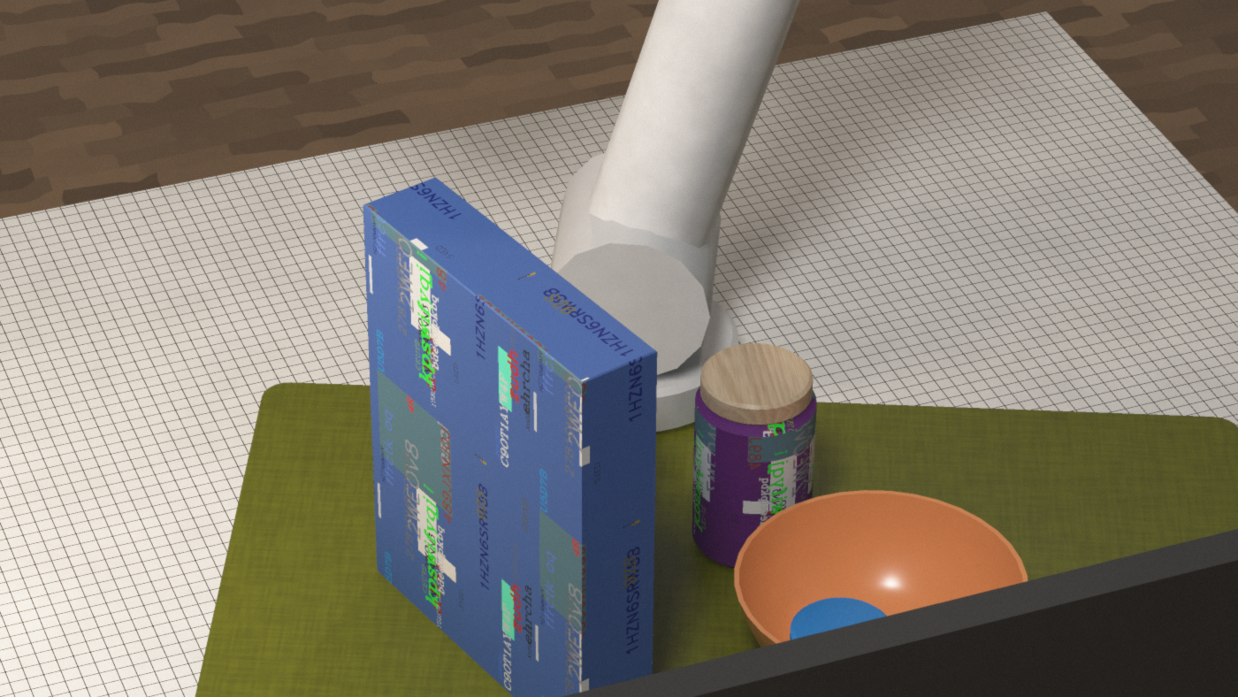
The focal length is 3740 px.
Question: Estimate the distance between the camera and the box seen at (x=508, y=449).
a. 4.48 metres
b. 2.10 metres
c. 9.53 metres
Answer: b

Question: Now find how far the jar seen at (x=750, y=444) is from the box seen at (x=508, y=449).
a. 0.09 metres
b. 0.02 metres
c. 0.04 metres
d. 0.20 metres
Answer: d

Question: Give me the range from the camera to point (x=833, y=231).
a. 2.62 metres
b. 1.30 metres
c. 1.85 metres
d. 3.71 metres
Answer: a

